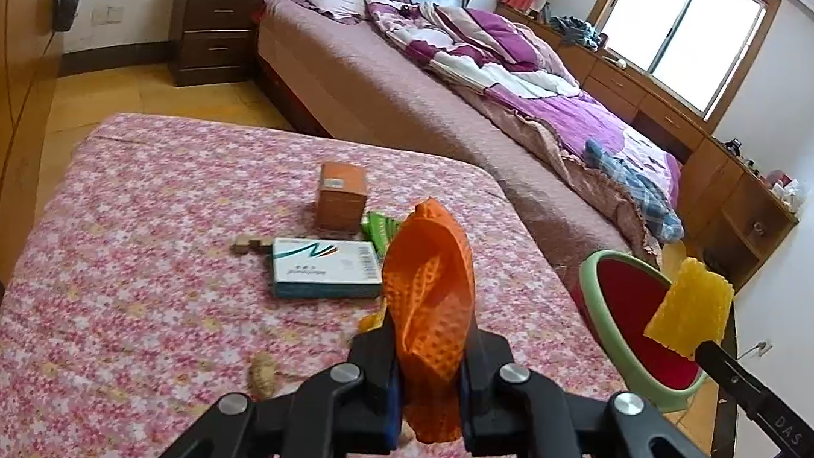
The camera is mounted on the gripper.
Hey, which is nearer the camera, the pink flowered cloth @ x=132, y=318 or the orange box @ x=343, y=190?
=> the pink flowered cloth
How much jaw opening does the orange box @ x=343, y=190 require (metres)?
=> 0.045 metres
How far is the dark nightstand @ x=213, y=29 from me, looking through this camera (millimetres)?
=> 1372 millimetres
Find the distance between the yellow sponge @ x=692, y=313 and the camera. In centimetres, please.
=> 18.2 centimetres
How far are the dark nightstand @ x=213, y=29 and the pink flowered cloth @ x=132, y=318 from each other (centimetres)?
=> 170.8 centimetres
